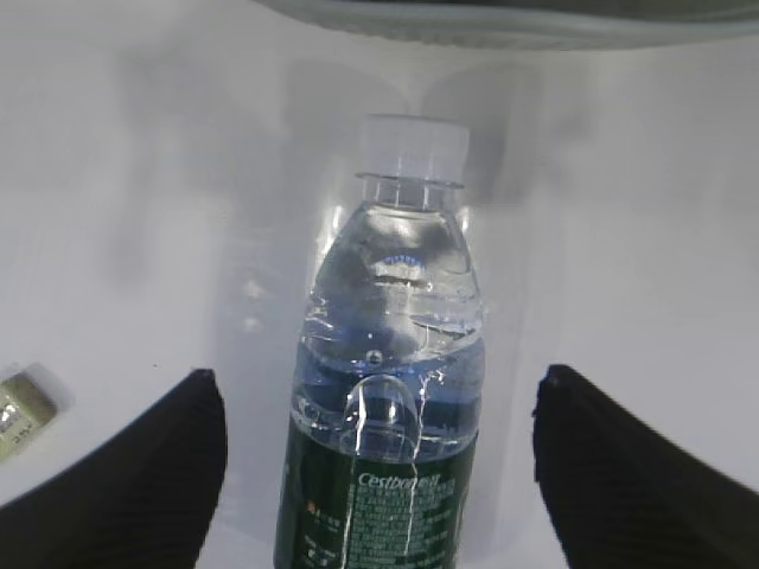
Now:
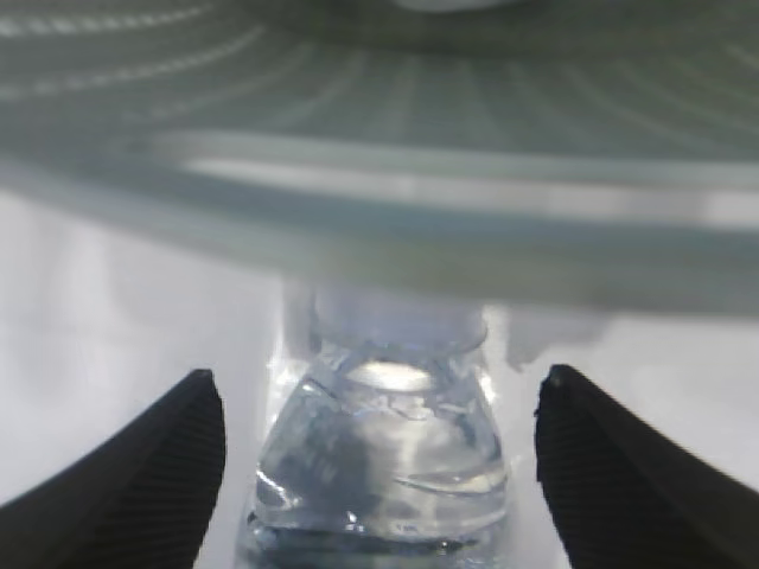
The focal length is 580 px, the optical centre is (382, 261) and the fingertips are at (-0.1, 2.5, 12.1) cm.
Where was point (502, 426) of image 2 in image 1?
[473, 260]
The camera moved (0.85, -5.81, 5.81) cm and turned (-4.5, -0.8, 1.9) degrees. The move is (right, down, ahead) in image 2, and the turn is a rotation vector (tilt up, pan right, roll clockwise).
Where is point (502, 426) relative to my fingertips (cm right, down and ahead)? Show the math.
Match in image 1: (473, 260)
Lens distortion: small
Without the rotation = (473, 260) rotated by (4.5, 0.8, -1.9) degrees = (481, 211)
Parallax in y = 211 - 426 = -215 px
Pixels from centre = 211 - 261 = -50 px
Depth = (focal length · move down - pixels from centre · move ahead) / parallax = (580 · (-5.81) - (-50) · 5.81) / (-215) = (-3369.8 - (-290.5)) / (-215) = -3079.3 / (-215) = 14.3 cm
Right of the camera = (x - centre x) · depth / focal length = (502 - 382) · 14.3 / 580 = 3.0 cm
Down from the camera = (y - centre y) · depth / focal length = (426 - 261) · 14.3 / 580 = 4.1 cm
Offset = (right, down, depth) - fingertips = (3.0, 4.1, 14.3) - (-0.1, 2.5, 12.1) = (3.1, 1.6, 2.2) cm
Between the fingers? no
